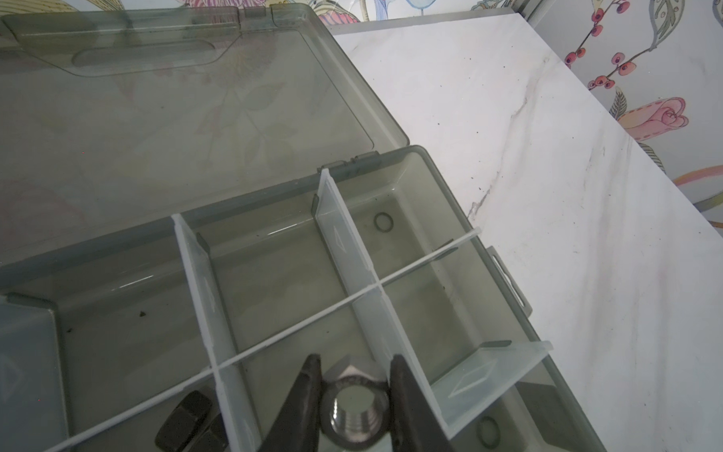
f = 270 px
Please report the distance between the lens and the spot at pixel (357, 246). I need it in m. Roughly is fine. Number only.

0.13

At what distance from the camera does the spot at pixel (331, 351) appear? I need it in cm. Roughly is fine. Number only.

16

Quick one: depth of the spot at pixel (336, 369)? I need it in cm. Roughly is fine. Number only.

9

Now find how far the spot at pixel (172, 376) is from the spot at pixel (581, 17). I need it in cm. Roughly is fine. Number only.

63

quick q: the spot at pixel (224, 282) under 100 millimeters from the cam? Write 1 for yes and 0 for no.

0

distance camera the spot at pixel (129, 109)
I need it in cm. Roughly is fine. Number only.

19

